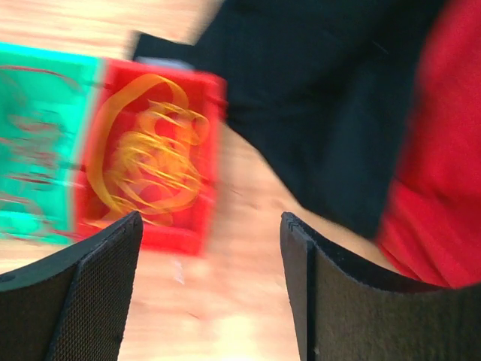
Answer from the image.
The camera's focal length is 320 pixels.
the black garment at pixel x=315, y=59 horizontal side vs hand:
Right
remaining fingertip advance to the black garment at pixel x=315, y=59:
22.5 centimeters
